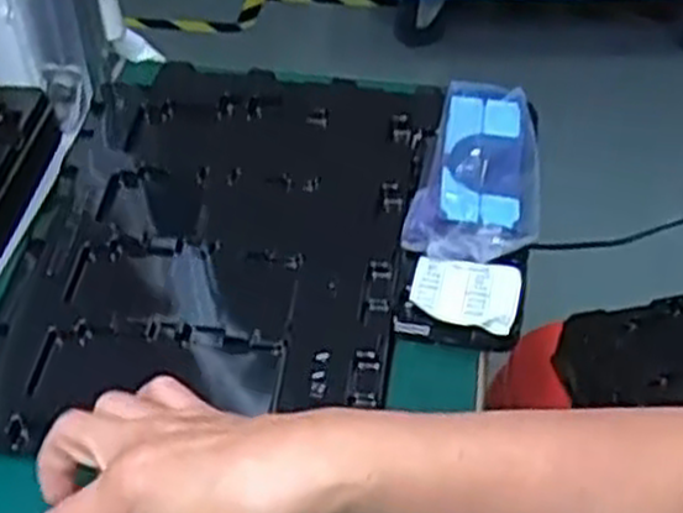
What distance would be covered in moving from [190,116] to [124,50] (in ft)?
0.497

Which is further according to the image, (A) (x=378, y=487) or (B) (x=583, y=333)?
(B) (x=583, y=333)

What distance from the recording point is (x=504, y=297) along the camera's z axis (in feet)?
1.811

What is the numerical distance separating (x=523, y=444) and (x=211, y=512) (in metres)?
0.134

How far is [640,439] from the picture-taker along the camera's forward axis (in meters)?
0.440

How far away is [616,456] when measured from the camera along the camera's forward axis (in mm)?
427

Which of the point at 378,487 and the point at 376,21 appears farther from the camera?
the point at 376,21

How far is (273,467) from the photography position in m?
0.401

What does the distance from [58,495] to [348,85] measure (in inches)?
14.74

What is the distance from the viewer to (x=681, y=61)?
2.018 meters

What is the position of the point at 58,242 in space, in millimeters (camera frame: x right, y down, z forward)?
(-167, -8, 577)

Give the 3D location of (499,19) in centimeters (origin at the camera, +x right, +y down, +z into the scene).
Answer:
(32.5, -48.8, 201.5)

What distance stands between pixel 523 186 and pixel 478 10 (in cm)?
150.9

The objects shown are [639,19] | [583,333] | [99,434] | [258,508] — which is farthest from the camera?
[639,19]

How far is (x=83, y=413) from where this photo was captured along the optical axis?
0.449 metres

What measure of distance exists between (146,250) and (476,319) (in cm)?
19.8

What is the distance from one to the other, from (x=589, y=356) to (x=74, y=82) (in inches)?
18.92

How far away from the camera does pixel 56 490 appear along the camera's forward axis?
0.457 metres

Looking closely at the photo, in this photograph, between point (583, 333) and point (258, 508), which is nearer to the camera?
point (258, 508)

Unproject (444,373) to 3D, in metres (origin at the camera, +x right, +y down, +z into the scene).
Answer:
(0.059, 0.068, 0.569)

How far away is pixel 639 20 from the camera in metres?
2.020

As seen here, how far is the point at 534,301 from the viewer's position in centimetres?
107.6

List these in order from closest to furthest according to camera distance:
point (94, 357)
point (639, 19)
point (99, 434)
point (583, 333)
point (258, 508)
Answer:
point (258, 508)
point (99, 434)
point (94, 357)
point (583, 333)
point (639, 19)
